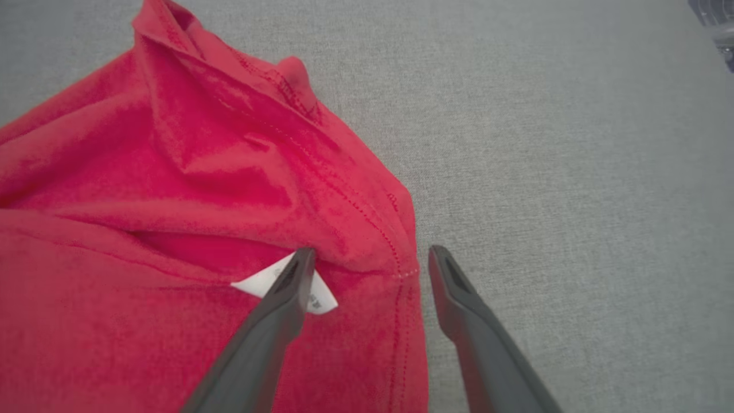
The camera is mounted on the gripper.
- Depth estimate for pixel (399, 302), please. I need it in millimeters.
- The camera is 120 millimeters from pixel (399, 302).
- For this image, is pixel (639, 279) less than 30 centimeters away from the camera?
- Yes.
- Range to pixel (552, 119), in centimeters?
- Around 16.0 centimeters.
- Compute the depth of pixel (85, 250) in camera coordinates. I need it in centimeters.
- It's 10.7 centimeters away.
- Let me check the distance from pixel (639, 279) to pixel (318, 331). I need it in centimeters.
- Around 16.3 centimeters, point to point.
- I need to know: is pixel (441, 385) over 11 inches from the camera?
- No.
